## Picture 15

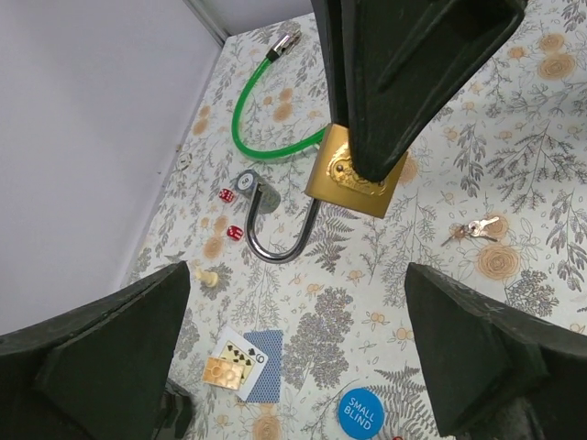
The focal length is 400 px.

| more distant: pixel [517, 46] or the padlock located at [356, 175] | pixel [517, 46] |
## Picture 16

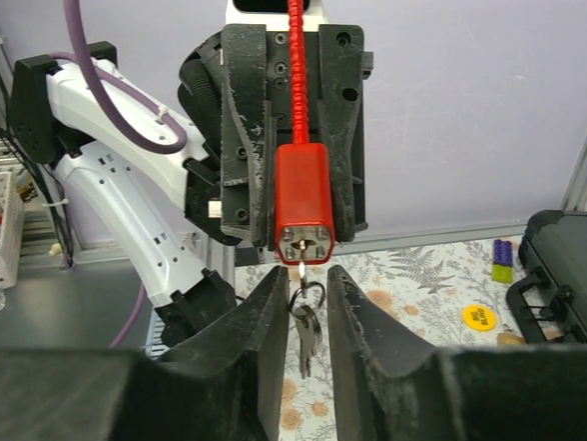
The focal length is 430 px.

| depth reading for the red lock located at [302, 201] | 13.2 cm |
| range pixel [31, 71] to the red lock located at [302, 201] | 37.4 cm |
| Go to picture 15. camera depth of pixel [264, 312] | 53.3 cm |
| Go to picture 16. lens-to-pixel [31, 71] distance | 39.2 cm |
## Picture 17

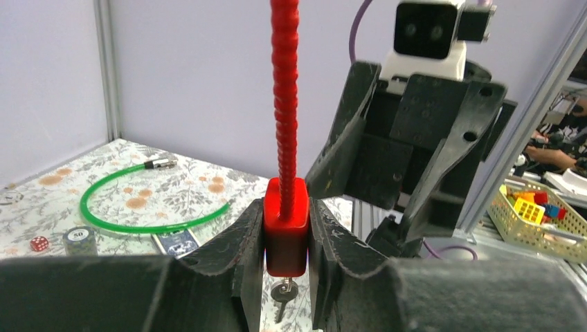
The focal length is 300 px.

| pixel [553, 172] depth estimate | 117.0 cm |
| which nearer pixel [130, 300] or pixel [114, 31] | pixel [130, 300] |
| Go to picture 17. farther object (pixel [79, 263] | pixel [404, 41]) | pixel [404, 41] |
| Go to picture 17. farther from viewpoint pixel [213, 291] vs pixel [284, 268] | pixel [284, 268] |
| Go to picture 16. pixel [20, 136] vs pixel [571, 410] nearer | pixel [571, 410] |
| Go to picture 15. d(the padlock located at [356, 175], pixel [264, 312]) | 40.6 cm |
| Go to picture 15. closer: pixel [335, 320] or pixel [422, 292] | pixel [422, 292] |
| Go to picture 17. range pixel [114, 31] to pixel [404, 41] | 81.1 cm |
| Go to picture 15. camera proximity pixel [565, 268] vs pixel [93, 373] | pixel [93, 373] |
